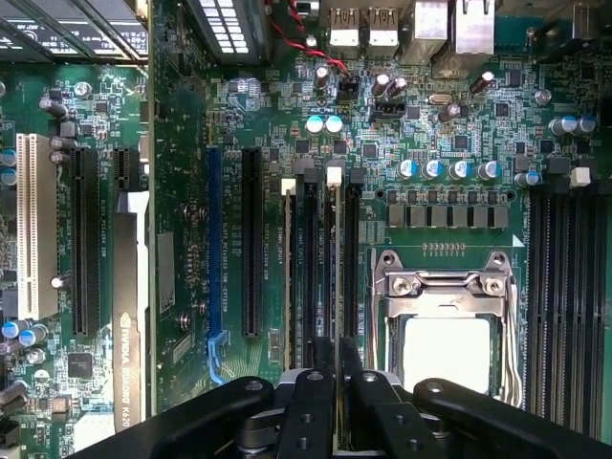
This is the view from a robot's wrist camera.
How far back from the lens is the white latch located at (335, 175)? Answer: 169 mm
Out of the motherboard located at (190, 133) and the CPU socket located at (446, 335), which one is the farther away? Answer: The CPU socket
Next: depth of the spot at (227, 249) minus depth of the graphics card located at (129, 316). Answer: 69 mm
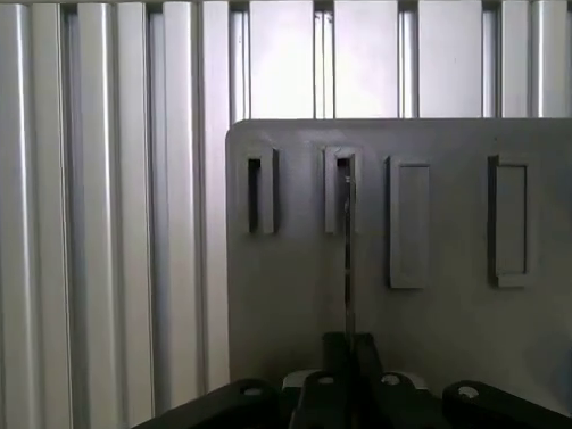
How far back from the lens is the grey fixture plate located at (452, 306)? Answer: 200 mm
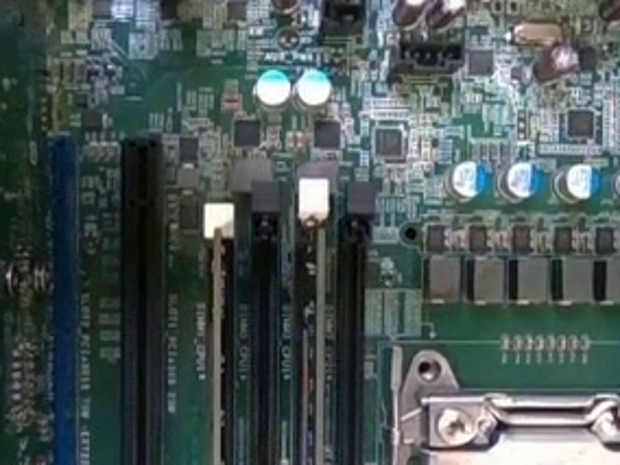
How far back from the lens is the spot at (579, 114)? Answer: 211 mm
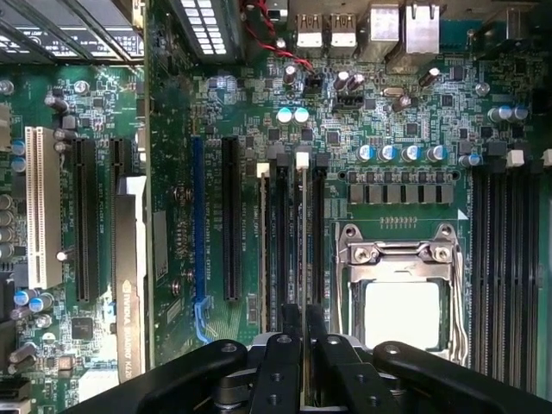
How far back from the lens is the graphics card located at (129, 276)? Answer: 124 mm
